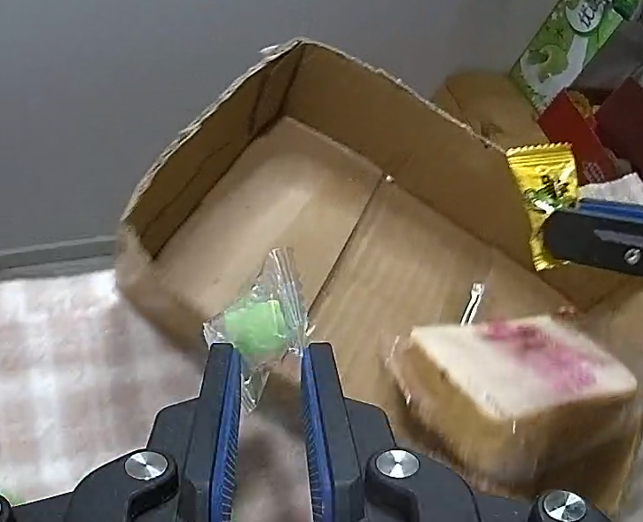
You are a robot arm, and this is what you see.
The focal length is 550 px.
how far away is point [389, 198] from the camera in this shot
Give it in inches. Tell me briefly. About 12.6 inches.
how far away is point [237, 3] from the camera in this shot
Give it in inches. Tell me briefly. About 22.5 inches.
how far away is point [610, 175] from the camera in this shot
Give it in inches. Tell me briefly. About 29.2 inches.
